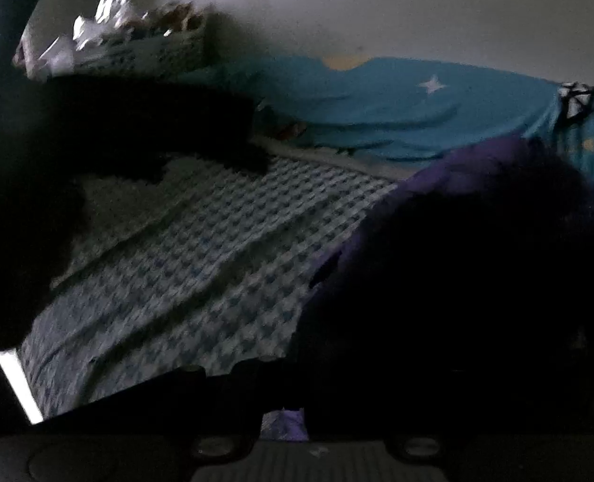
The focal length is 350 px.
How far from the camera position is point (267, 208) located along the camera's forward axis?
0.44 meters

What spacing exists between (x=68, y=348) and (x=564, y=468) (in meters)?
0.35

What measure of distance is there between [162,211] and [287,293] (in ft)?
0.82

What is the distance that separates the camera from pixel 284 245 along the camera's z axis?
0.37 metres

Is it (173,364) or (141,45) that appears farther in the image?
(141,45)

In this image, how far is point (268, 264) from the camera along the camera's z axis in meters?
0.35

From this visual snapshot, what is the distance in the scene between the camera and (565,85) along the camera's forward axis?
0.32m

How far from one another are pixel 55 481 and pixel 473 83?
0.52 meters

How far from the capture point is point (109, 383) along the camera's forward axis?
0.23 metres

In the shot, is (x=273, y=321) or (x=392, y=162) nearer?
(x=273, y=321)

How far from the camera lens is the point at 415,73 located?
0.46 m

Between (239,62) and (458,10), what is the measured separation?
48.0 cm

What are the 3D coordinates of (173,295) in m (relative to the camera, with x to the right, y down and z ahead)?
(-0.117, 0.050, 0.315)

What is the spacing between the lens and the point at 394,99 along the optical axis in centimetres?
47.8

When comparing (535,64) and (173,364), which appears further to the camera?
(535,64)

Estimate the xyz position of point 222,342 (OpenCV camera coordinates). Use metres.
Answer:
(-0.059, 0.079, 0.266)

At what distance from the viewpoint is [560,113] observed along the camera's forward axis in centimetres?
31.5

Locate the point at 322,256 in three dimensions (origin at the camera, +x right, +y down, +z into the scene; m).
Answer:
(0.024, 0.015, 0.342)

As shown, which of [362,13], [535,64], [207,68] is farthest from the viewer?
[207,68]

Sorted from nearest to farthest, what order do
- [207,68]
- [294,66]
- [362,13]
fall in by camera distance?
[362,13], [294,66], [207,68]

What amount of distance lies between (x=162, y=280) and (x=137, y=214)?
16.9 centimetres

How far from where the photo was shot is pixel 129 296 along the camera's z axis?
0.32 m

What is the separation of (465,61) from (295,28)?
1.197ft
